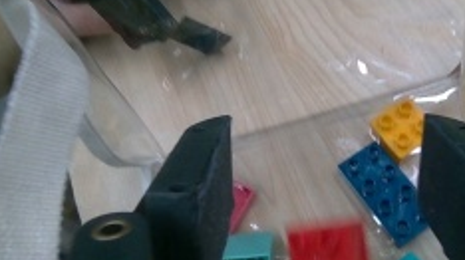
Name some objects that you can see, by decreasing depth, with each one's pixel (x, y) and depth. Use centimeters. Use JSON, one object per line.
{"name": "magenta toy brick", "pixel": [243, 195], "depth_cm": 27.8}
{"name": "yellow toy brick", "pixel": [398, 130], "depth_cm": 27.6}
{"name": "blue toy brick", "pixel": [372, 175], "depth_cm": 27.5}

